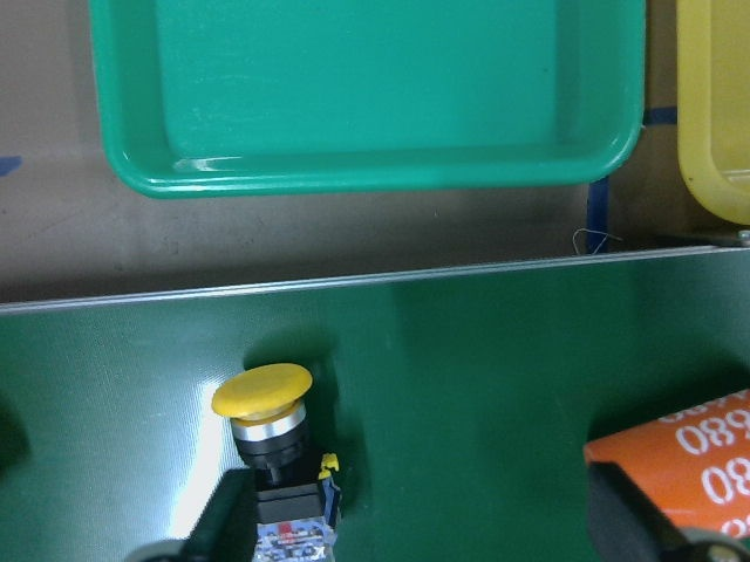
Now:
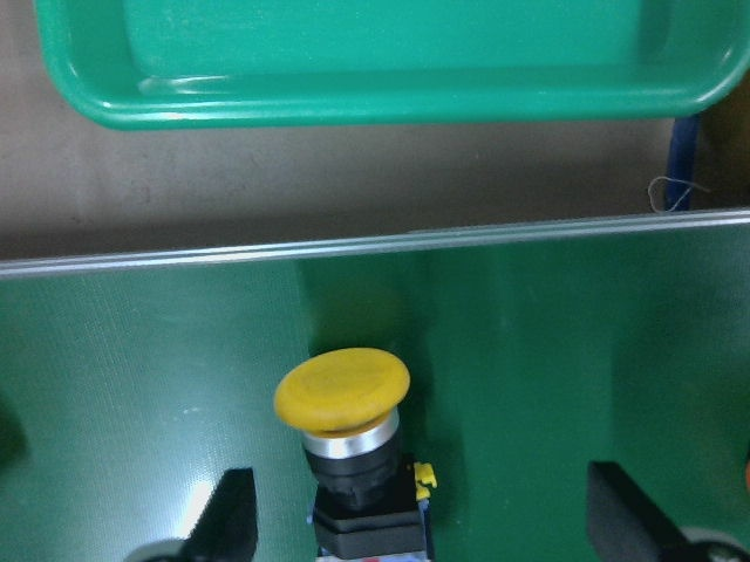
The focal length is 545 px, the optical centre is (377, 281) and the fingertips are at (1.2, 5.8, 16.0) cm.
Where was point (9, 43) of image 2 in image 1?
[75, 133]
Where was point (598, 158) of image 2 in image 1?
[530, 215]
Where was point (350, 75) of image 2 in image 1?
[335, 155]
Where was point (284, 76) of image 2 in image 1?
[284, 156]
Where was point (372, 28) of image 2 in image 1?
[351, 121]
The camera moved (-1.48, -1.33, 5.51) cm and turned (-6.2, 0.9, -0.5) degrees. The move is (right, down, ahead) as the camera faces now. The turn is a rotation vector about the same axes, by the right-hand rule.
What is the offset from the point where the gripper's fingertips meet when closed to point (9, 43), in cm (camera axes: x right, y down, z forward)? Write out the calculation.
Same point in image 1: (75, 133)
Lens distortion: small
Without the rotation = (75, 133) rotated by (6.2, -0.9, 0.5) degrees = (54, 63)
Disparity in x = 54 − 9 = 45 px
Pixels from centre = 54 − 377 = -323 px
Depth = (focal length × move right − pixels from centre × move ahead) ÷ disparity = (545 × (-1.48) − (-323) × 5.51) ÷ 45 = (-806.6 − (-1779.73)) ÷ 45 = 973.13 ÷ 45 = 21.6 cm
Right of the camera = (x − centre x) × depth ÷ focal length = (9 − 377) × 21.6 ÷ 545 = -14.6 cm
Down from the camera = (y − centre y) × depth ÷ focal length = (43 − 281) × 21.6 ÷ 545 = -9.4 cm
From the fingertips = (right, down, depth) − fingertips = (-14.6, -9.4, 21.6) − (1.2, 5.8, 16.0) = (-15.8, -15.2, 5.6) cm
If I closed now, would that point be between the fingertips? no
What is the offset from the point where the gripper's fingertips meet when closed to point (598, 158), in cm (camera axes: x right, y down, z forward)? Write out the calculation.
Same point in image 1: (530, 215)
Lens distortion: small
Without the rotation = (530, 215) rotated by (6.2, -0.9, 0.5) degrees = (524, 156)
Disparity in x = 524 − 598 = -74 px
Pixels from centre = 524 − 377 = 147 px
Depth = (focal length × move right − pixels from centre × move ahead) ÷ disparity = (545 × (-1.48) − 147 × 5.51) ÷ (-74) = (-806.6 − 809.97) ÷ (-74) = -1616.57 ÷ (-74) = 21.8 cm
Right of the camera = (x − centre x) × depth ÷ focal length = (598 − 377) × 21.8 ÷ 545 = 8.8 cm
Down from the camera = (y − centre y) × depth ÷ focal length = (158 − 281) × 21.8 ÷ 545 = -4.9 cm
From the fingertips = (right, down, depth) − fingertips = (8.8, -4.9, 21.8) − (1.2, 5.8, 16.0) = (7.6, -10.7, 5.8) cm
If I closed now, would that point be between the fingertips? no
